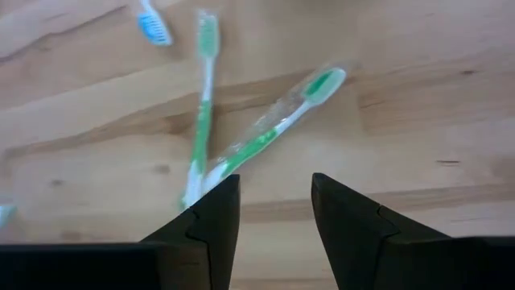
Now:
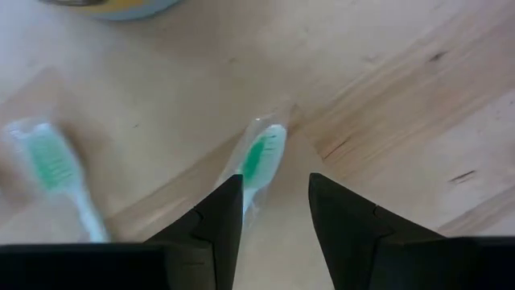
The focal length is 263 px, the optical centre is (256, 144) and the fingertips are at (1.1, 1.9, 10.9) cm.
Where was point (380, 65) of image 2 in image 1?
[426, 63]
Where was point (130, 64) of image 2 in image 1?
out of view
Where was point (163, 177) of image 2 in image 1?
[259, 76]
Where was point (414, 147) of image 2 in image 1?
[424, 126]
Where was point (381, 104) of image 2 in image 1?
[415, 88]
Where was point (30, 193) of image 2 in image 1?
[190, 52]
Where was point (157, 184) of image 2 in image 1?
[253, 78]
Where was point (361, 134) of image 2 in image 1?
[392, 103]
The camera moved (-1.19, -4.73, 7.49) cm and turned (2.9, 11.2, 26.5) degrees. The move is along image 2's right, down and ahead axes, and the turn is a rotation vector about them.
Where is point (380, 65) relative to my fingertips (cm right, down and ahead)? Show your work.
Match in image 1: (426, 63)
Lens distortion: small
With the camera's turn undone = (426, 63) rotated by (-2.9, -11.2, -26.5) degrees = (316, 34)
Shift in x = 316 − 380 = -64 px
Pixels from centre = 316 − 256 = 60 px
Depth = (focal length × move right − pixels from centre × move ahead) ÷ shift = (263 × (-1.19) − 60 × 7.49) ÷ (-64) = (-312.97 − 449.4) ÷ (-64) = -762.37 ÷ (-64) = 11.9 cm
Right of the camera = (x − centre x) × depth ÷ focal length = (380 − 256) × 11.9 ÷ 263 = 5.6 cm
Down from the camera = (y − centre y) × depth ÷ focal length = (65 − 144) × 11.9 ÷ 263 = -3.6 cm
Offset = (right, down, depth) − fingertips = (5.6, -3.6, 11.9) − (1.1, 1.9, 10.9) = (4.5, -5.5, 1.0) cm
Between the fingers? no
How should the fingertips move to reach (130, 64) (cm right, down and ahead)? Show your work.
Match in image 1: out of view, so can't triangulate
Estimated depth ≈ 12.2 cm
Right of the camera = (x − centre x) × depth ÷ focal length = (130 − 256) × 12.2 ÷ 263 = -5.8 cm
Down from the camera = (y − centre y) × depth ÷ focal length = (64 − 144) × 12.2 ÷ 263 = -3.7 cm
Offset = (right, down, depth) − fingertips = (-5.8, -3.7, 12.2) − (1.1, 1.9, 10.9) = (-6.9, -5.6, 1.3) cm
Between the fingers? no
